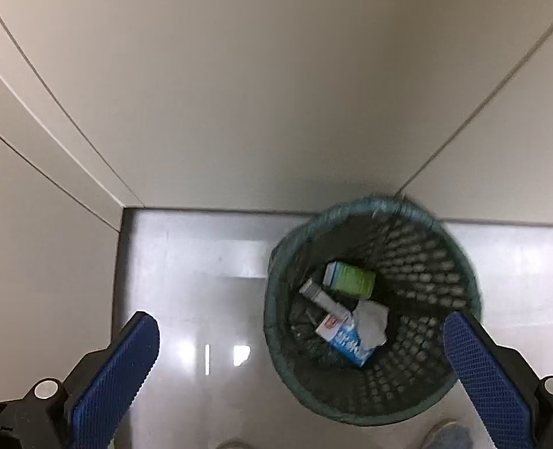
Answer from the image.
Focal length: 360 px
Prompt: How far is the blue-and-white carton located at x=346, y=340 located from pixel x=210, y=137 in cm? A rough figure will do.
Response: 43 centimetres.

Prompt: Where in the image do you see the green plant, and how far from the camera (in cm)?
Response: I don't see a green plant.

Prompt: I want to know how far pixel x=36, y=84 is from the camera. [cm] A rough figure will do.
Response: 25 centimetres.

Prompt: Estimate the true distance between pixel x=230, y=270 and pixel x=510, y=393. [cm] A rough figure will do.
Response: 62 centimetres.

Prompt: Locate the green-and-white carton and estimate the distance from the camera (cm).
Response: x=349, y=278, 62 centimetres

